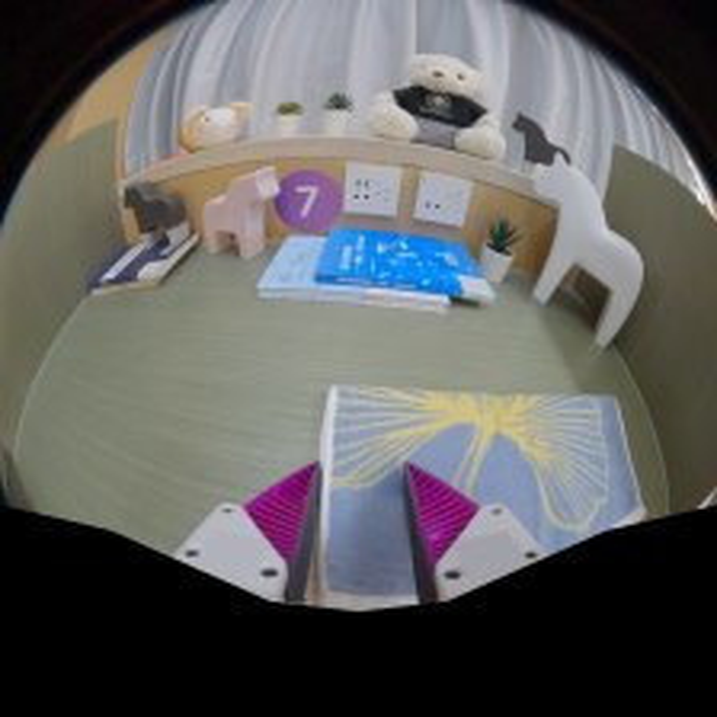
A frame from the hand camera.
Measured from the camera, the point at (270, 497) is 11.1 cm away.
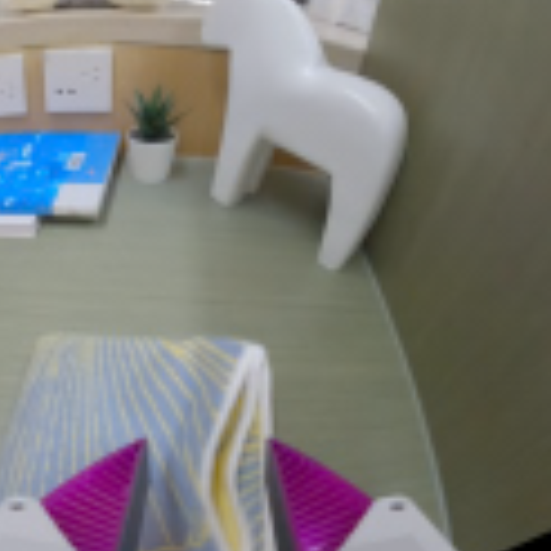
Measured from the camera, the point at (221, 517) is 20.3 cm away.
